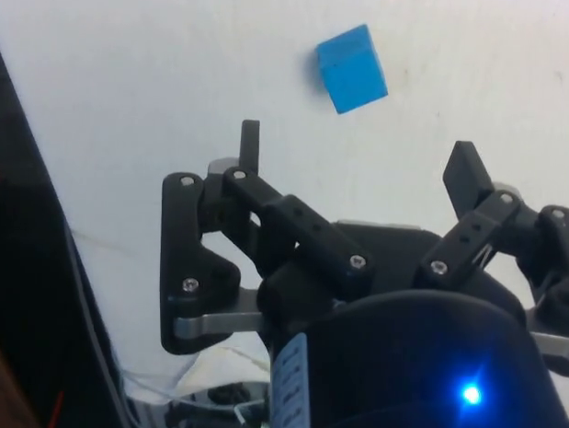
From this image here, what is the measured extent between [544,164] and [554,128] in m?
0.045

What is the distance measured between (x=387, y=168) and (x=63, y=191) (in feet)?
1.215

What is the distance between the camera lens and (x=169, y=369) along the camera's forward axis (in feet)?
2.869

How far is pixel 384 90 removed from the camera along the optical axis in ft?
1.653

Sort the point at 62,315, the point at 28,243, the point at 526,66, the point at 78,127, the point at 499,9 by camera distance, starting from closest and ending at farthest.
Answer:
the point at 499,9 < the point at 526,66 < the point at 78,127 < the point at 62,315 < the point at 28,243

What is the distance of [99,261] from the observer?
0.722 m

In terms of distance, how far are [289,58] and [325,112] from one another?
0.228 ft

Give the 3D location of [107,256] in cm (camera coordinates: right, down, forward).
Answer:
(-22.6, 5.4, 71.6)

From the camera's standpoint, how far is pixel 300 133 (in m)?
0.593

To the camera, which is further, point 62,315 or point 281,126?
point 62,315

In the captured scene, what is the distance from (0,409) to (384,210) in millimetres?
775

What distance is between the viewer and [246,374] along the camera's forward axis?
872mm

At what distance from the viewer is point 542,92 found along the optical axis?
0.559 m

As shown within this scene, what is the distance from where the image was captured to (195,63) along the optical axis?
0.546 m

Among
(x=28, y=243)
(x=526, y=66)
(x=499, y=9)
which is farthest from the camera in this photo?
(x=28, y=243)

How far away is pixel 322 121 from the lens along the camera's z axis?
58.4 cm

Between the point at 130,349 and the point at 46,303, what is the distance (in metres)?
0.526

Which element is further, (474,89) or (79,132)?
(79,132)

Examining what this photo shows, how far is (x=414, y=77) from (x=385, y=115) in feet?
0.156

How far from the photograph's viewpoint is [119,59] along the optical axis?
54.5cm

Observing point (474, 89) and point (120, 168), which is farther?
point (120, 168)

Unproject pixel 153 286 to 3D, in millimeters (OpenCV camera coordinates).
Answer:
(-175, 98, 751)

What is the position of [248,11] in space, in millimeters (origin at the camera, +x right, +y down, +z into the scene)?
(-32, -183, 512)
